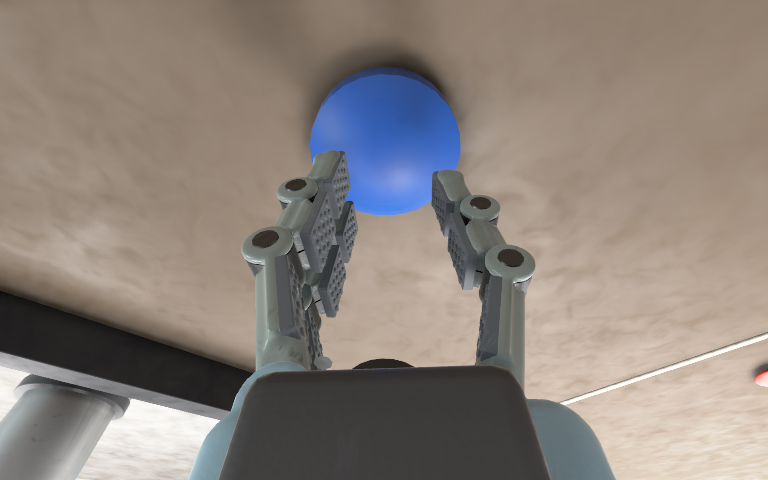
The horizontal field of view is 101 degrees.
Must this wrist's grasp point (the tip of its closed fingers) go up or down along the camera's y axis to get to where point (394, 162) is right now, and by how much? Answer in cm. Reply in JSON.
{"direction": "up", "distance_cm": 2.3}

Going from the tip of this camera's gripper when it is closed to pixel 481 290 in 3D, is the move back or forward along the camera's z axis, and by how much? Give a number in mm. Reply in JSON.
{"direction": "back", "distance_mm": 37}

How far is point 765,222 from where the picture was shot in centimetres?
24.3

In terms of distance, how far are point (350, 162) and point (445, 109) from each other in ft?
0.192

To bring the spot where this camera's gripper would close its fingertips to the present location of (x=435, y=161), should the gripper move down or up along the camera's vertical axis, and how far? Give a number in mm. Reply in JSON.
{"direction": "up", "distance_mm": 26}

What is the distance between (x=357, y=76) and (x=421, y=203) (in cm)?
8.3

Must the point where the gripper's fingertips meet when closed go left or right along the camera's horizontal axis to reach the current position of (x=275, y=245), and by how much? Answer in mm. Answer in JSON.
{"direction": "left", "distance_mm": 35}

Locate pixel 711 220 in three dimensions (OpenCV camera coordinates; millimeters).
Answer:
(250, -15, 242)

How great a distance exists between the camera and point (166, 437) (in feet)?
9.481

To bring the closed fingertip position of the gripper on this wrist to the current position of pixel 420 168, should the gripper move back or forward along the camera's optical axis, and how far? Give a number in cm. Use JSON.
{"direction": "forward", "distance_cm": 3.1}

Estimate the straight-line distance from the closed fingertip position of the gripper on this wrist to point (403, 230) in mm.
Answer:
106

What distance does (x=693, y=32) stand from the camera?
16.2 centimetres

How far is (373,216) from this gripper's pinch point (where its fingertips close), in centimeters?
9.6

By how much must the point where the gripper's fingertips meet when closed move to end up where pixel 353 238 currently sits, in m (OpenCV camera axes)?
(-0.019, 0.017, 0.012)

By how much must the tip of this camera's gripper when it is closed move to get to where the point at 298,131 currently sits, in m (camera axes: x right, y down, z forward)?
(-0.057, -0.049, 0.052)

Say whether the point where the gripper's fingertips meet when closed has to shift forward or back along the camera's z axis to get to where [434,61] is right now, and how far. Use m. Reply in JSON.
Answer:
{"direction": "forward", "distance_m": 0.026}

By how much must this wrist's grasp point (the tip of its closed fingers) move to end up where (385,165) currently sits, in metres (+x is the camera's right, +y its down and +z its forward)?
(-0.003, -0.022, 0.025)

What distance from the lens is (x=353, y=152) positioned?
6.69 inches

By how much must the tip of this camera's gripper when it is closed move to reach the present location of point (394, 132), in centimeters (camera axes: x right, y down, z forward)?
(0.2, -3.7, 1.9)

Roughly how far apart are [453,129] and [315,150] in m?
0.080
